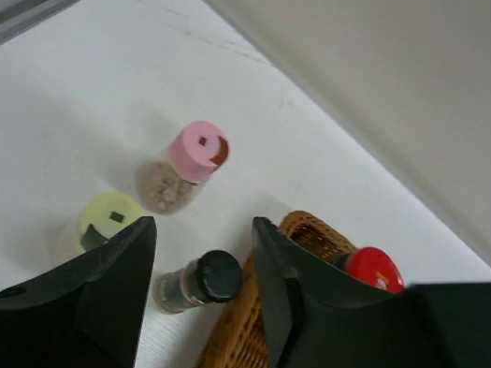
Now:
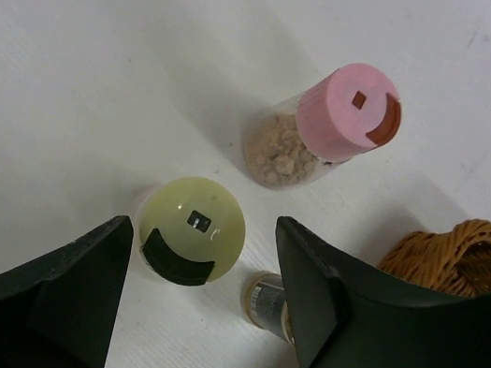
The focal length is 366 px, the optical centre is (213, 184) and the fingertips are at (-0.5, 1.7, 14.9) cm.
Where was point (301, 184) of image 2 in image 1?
[183, 207]
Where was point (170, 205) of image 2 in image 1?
[96, 210]
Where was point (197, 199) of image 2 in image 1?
[113, 204]
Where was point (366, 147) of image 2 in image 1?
[211, 166]
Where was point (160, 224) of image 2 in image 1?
[92, 221]
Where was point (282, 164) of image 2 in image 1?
[167, 194]
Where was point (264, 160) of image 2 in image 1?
[154, 194]
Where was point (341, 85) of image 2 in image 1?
[191, 134]
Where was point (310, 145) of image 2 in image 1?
[181, 174]
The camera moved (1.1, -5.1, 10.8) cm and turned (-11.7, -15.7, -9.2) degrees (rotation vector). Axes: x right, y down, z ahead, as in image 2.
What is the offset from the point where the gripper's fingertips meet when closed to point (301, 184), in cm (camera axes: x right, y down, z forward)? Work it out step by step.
In image 1: (183, 207)
Lens distortion: small
With the camera's turn undone = (183, 207) rotated by (11.7, 15.7, 9.2) degrees = (287, 135)
Disparity in y = 135 - 184 = -49 px
Pixels from centre = 135 - 184 = -49 px
Depth = (focal length * move down - pixels from centre * move ahead) / disparity = (366 * (-5.1) - (-49) * 10.8) / (-49) = (-1866.6 - (-529.2)) / (-49) = -1337.4 / (-49) = 27.3 cm
Right of the camera = (x - centre x) * depth / focal length = (301 - 213) * 27.3 / 366 = 6.6 cm
Down from the camera = (y - centre y) * depth / focal length = (184 - 184) * 27.3 / 366 = 0.0 cm
From the fingertips = (right, down, depth) - fingertips = (6.6, 0.0, 27.3) - (-0.5, 1.7, 14.9) = (7.1, -1.7, 12.4) cm
Between the fingers? no
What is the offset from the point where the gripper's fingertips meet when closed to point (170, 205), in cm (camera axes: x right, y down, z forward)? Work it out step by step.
In image 1: (96, 210)
Lens distortion: small
With the camera's turn undone = (96, 210) rotated by (11.7, 15.7, 9.2) degrees = (203, 125)
Disparity in y = 125 - 205 = -80 px
Pixels from centre = 125 - 184 = -59 px
Depth = (focal length * move down - pixels from centre * move ahead) / disparity = (366 * (-5.1) - (-59) * 10.8) / (-80) = (-1866.6 - (-637.2)) / (-80) = -1229.4 / (-80) = 15.4 cm
Right of the camera = (x - centre x) * depth / focal length = (170 - 213) * 15.4 / 366 = -1.8 cm
Down from the camera = (y - centre y) * depth / focal length = (205 - 184) * 15.4 / 366 = 0.9 cm
From the fingertips = (right, down, depth) - fingertips = (-1.8, 0.9, 15.4) - (-0.5, 1.7, 14.9) = (-1.3, -0.8, 0.5) cm
Between the fingers? maybe
